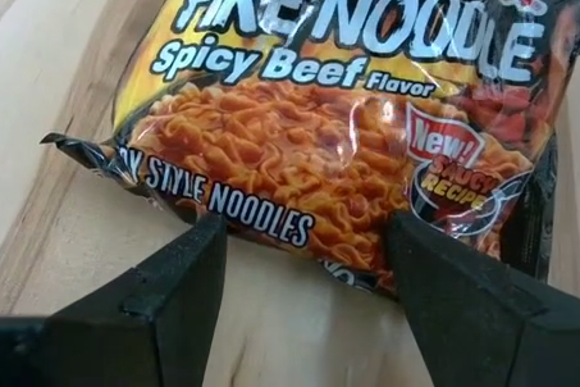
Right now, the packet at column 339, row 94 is 3.7 cm from the gripper tips.
